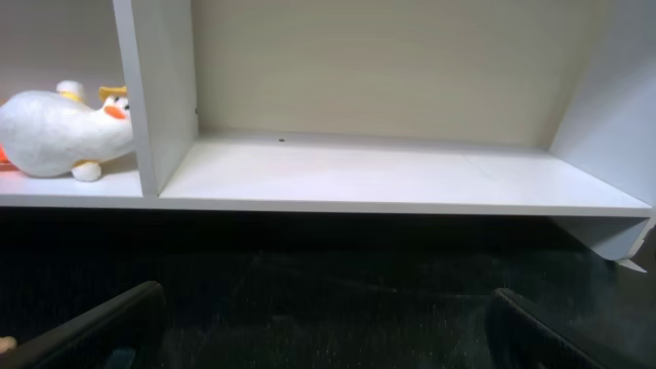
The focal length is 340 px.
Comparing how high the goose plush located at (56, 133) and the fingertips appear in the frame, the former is higher.
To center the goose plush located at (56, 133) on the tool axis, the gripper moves 234 mm to the left and 20 mm down.
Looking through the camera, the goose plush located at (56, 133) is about 284 mm away.
